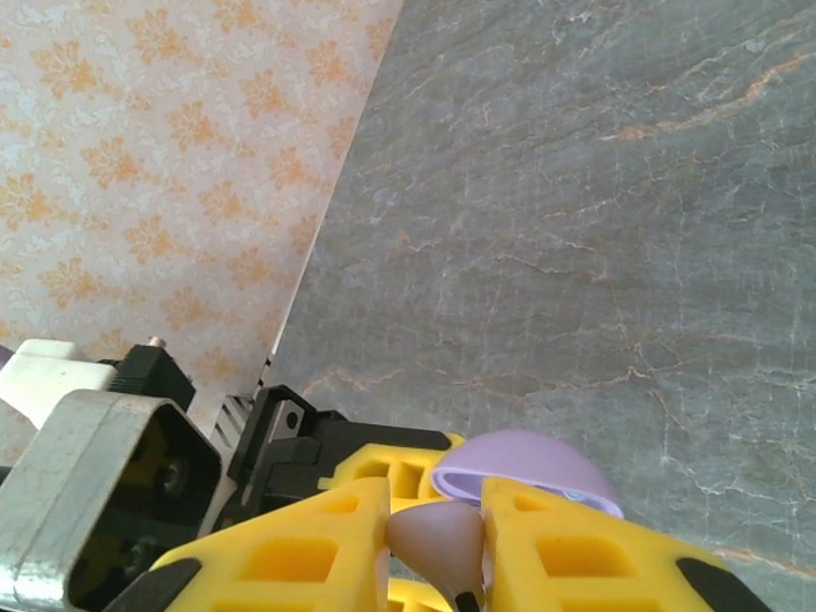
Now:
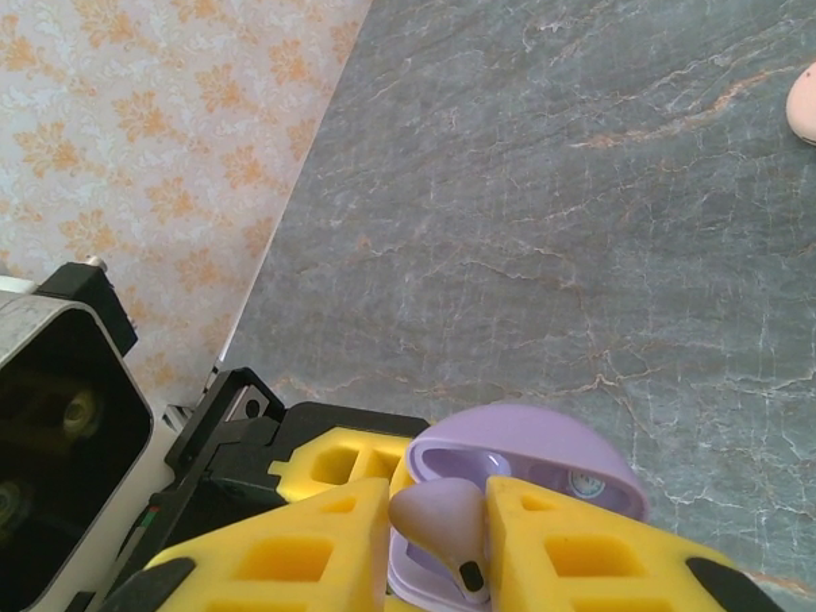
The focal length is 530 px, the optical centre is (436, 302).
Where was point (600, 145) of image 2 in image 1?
[630, 137]
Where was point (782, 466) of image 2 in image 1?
[814, 459]
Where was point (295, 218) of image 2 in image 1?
[337, 216]
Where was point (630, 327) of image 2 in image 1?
[661, 320]
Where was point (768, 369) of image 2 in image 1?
[799, 362]
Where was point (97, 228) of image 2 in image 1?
[157, 233]
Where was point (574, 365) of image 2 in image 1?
[607, 358]
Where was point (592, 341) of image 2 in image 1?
[624, 334]
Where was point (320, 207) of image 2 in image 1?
[361, 205]
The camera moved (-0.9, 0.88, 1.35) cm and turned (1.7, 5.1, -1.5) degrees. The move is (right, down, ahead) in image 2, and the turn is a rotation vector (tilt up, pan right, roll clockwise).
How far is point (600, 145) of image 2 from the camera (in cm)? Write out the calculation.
In image 1: (630, 137)
Lens distortion: small
With the camera's turn undone = (630, 137) rotated by (-1.7, -5.1, 1.5) degrees = (581, 163)
Shift in x = 581 − 600 = -19 px
Pixels from centre = 581 − 436 = 145 px
Depth = (focal length × move right − pixels from centre × move ahead) ÷ shift = (530 × (-0.9) − 145 × 1.35) ÷ (-19) = (-477 − 195.75) ÷ (-19) = -672.75 ÷ (-19) = 35.4 cm
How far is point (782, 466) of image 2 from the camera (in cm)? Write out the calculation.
In image 1: (814, 459)
Lens distortion: small
With the camera's turn undone = (814, 459) rotated by (-1.7, -5.1, 1.5) degrees = (746, 476)
Shift in x = 746 − 782 = -36 px
Pixels from centre = 746 − 436 = 310 px
Depth = (focal length × move right − pixels from centre × move ahead) ÷ shift = (530 × (-0.9) − 310 × 1.35) ÷ (-36) = (-477 − 418.5) ÷ (-36) = -895.5 ÷ (-36) = 24.9 cm
